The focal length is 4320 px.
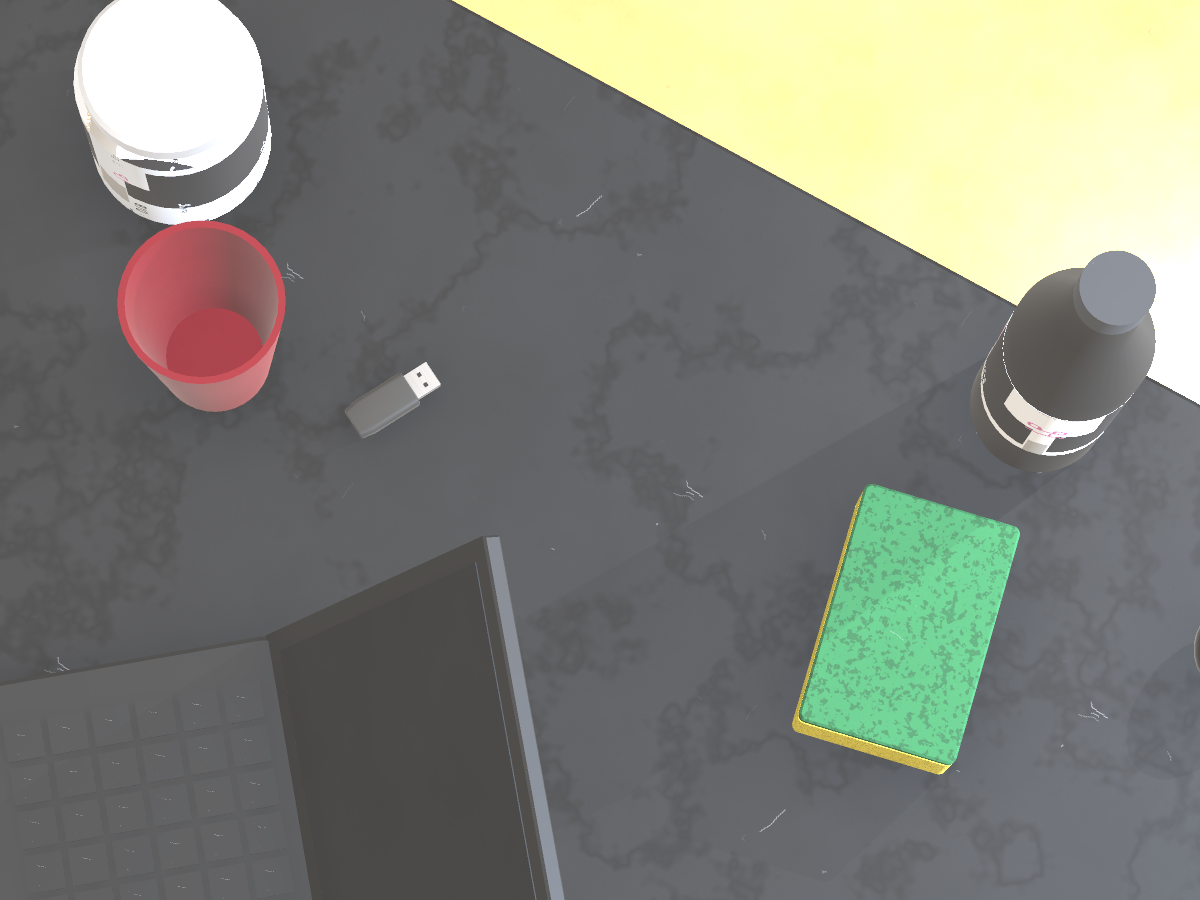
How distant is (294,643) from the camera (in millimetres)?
1842

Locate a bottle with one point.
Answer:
[1066,363]

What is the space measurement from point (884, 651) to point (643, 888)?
146 mm

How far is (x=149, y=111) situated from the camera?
1.79m

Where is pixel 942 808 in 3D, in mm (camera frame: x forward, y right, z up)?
(1869, 148, -155)

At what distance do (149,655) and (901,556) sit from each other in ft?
1.07

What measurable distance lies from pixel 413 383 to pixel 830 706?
0.23 metres

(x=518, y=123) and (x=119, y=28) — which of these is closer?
(x=119, y=28)

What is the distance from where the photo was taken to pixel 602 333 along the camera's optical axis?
6.245ft

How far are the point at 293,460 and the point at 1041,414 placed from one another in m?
0.33

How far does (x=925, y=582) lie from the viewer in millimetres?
1846

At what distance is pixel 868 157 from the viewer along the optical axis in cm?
255.2

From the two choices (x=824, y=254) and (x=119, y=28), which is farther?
(x=824, y=254)

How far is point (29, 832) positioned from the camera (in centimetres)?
184.0

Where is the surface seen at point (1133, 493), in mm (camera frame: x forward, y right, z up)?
(1898, 235, -19)

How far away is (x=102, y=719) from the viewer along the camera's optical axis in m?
1.85

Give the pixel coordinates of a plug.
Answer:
(391, 400)

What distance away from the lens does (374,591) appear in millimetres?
1784
